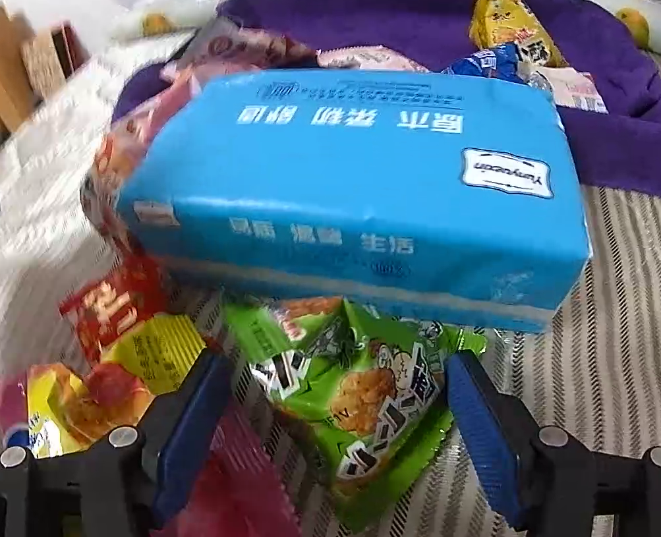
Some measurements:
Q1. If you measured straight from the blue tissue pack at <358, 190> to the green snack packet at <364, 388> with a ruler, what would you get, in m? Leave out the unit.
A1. 0.054

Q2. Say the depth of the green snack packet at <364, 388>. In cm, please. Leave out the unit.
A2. 10.3

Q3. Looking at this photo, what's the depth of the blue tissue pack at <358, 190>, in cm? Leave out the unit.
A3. 11.1

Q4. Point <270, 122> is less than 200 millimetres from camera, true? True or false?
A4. true

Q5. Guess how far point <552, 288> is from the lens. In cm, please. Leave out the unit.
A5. 10.6

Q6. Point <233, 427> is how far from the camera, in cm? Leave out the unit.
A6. 10.9

